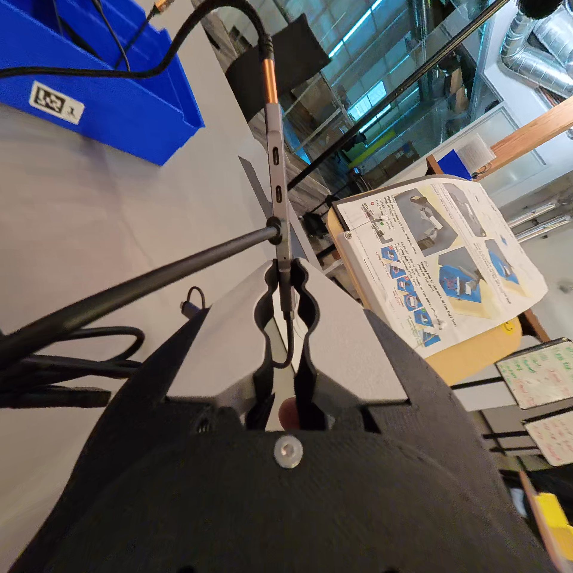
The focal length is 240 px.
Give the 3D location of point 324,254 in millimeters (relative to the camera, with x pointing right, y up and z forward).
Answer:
(352, 292, 2208)

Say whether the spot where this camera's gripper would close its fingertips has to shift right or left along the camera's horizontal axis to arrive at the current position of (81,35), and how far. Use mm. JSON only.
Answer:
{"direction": "left", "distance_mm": 298}

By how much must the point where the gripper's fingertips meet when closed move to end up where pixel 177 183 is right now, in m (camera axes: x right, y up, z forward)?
(-0.183, 0.157, 0.251)

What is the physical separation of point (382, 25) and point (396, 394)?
6964 millimetres

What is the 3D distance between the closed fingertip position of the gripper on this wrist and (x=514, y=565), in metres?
0.134

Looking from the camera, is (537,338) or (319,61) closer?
(319,61)

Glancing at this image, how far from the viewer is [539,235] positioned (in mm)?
3216

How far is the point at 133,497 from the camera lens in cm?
4.3

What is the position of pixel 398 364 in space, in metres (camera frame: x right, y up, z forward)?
(0.034, -0.024, 0.073)

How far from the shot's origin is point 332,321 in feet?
0.291

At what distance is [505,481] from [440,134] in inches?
190.50

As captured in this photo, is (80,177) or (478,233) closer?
(80,177)

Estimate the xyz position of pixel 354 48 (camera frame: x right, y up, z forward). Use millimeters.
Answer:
(1321, 4612, 4658)

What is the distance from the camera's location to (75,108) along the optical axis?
0.274 metres

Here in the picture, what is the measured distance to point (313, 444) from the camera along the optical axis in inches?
2.00

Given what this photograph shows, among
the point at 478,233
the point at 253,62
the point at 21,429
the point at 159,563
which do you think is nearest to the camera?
the point at 159,563

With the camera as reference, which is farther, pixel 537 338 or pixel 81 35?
pixel 537 338

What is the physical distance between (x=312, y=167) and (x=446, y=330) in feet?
5.873

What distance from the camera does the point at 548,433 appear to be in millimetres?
1158

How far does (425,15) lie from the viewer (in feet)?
13.868

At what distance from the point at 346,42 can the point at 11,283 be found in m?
6.575

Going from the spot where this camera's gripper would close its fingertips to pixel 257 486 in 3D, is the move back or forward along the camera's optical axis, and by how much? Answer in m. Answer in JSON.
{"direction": "back", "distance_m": 0.108}

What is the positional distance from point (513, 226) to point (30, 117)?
4.675 m

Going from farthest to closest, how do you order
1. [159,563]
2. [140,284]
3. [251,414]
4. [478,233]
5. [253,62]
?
[253,62]
[478,233]
[251,414]
[140,284]
[159,563]

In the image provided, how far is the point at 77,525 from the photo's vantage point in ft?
0.136

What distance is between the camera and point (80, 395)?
10.4 cm
